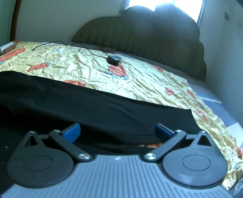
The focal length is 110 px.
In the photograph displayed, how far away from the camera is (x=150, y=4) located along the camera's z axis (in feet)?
2.955

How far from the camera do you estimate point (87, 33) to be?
939 mm

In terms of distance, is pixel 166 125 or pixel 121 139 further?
pixel 166 125

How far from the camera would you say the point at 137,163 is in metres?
0.050

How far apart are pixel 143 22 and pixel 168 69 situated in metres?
0.625

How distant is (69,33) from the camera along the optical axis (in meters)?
0.914

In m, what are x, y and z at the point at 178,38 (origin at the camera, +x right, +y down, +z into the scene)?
(0.747, -0.700, 1.109)

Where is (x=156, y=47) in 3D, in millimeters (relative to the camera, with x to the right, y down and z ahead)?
(436, -542, 1133)

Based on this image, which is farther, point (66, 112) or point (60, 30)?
point (60, 30)

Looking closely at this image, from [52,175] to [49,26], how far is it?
124.7 cm

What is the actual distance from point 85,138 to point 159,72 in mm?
694

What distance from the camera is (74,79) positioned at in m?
0.351

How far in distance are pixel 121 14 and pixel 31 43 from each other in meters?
0.848

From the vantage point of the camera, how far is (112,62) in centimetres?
58.5

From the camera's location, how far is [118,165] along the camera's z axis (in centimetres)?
4.9

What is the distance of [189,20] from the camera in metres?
0.993

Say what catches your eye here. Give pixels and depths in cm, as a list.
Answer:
- small black charger block [113, 59]: 58.7 cm
- dark scalloped headboard [152, 35]: 104.7 cm
- black pants [97, 104]: 28.5 cm

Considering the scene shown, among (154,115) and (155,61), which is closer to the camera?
(154,115)
